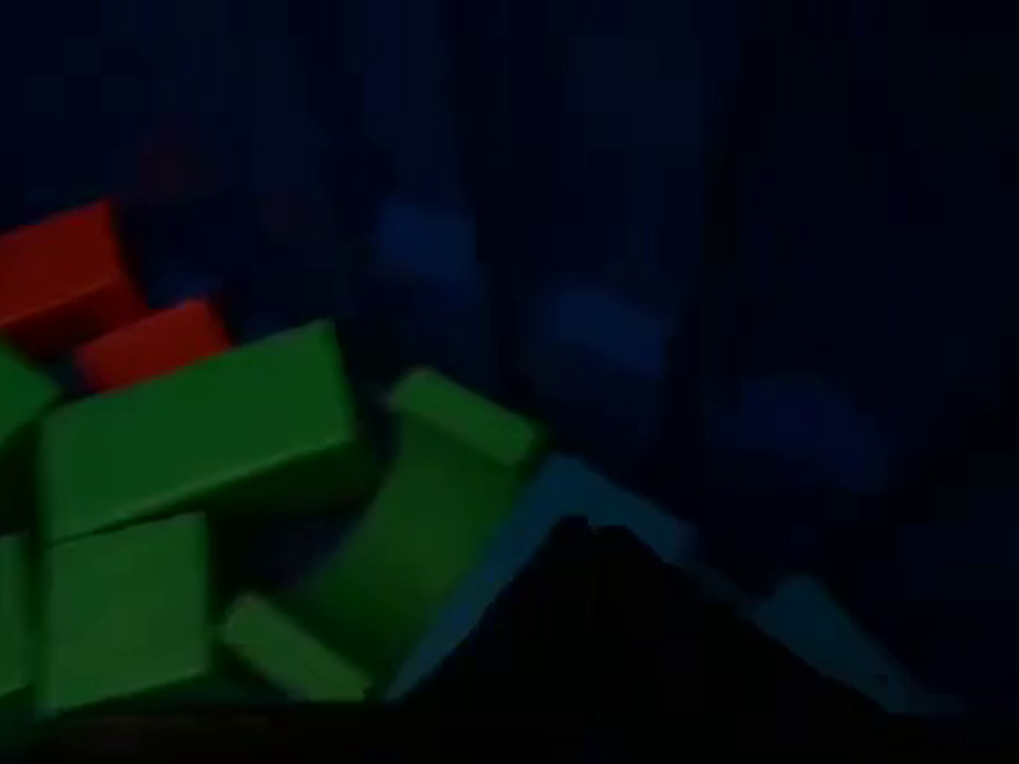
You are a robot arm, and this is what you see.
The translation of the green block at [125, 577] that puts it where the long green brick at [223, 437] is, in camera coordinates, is 12 millimetres right, 23 millimetres up and 11 millimetres forward.
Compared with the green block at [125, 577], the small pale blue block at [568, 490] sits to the right in the photo.
